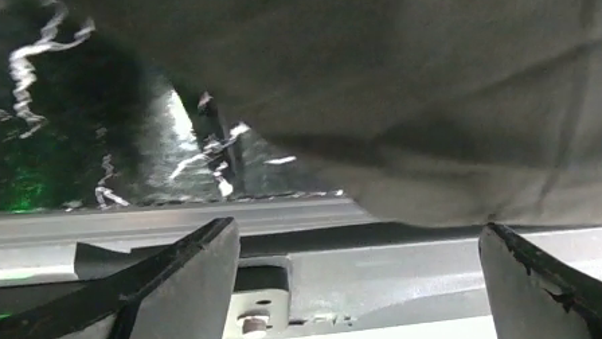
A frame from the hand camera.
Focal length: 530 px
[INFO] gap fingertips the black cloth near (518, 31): 7.1 centimetres
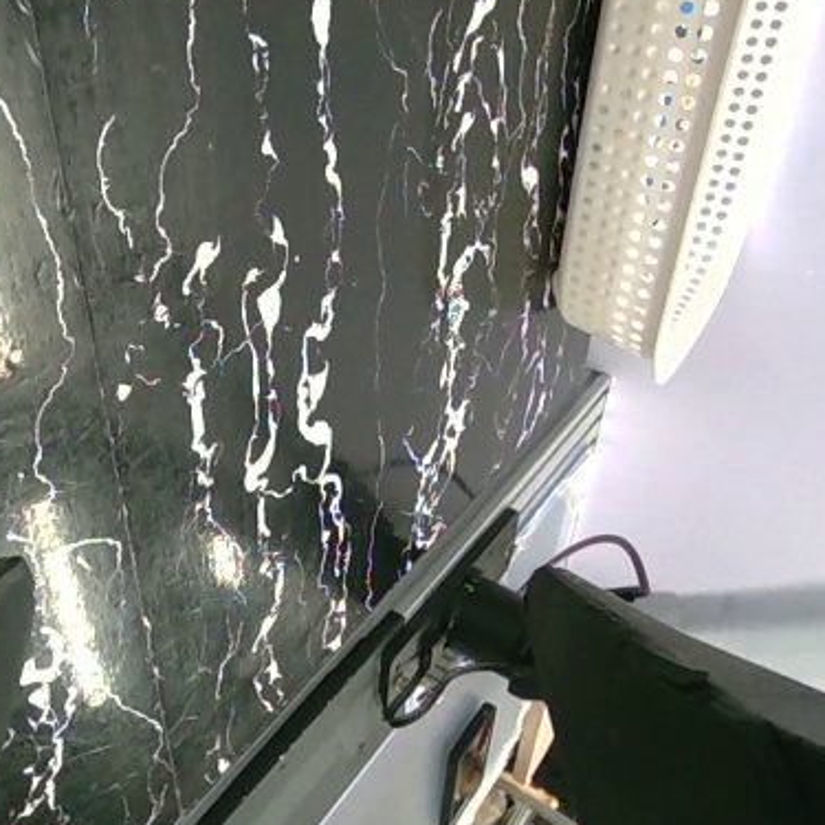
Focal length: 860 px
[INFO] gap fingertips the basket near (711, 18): 43.8 centimetres
